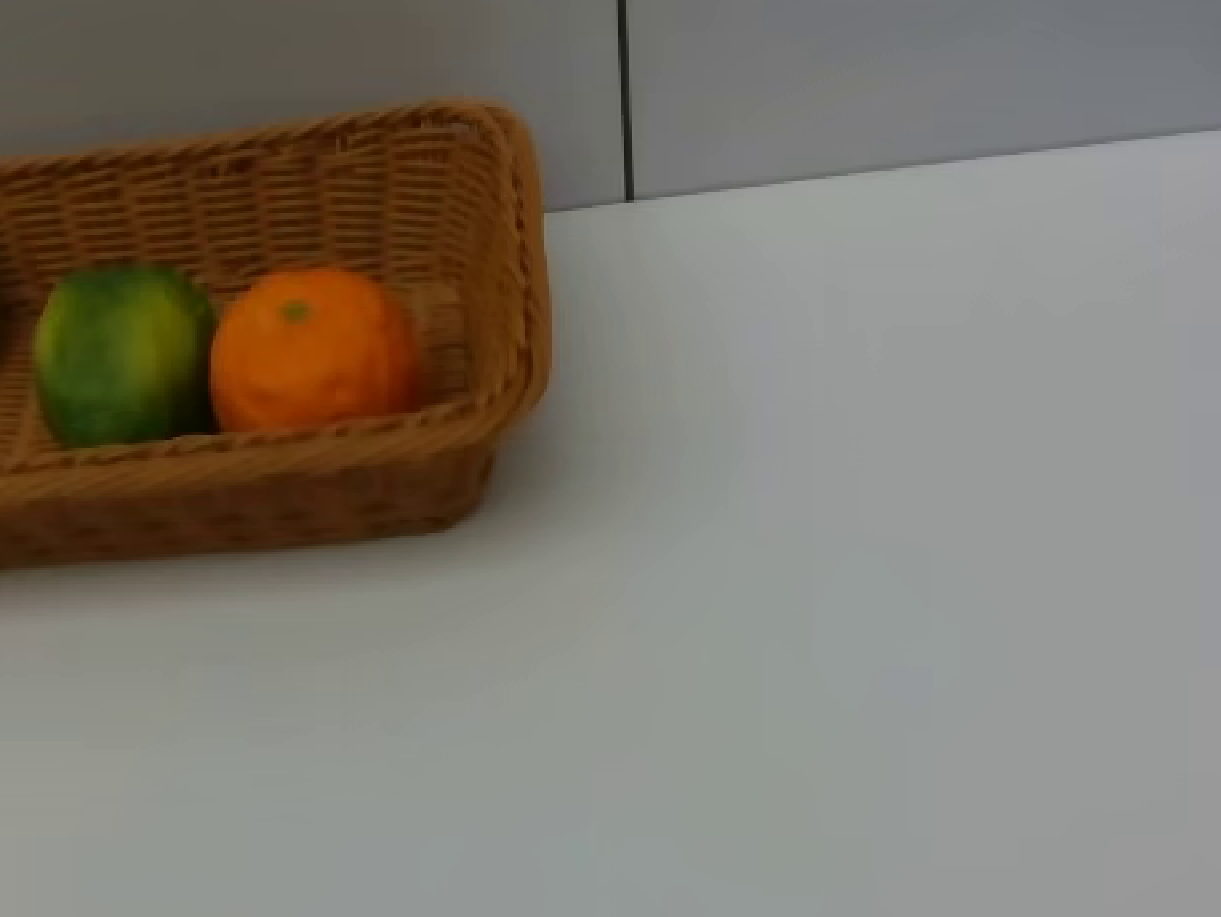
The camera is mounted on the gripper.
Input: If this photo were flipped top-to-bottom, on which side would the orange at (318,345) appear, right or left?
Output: Left
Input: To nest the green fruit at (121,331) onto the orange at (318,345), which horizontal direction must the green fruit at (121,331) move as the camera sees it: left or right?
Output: Right
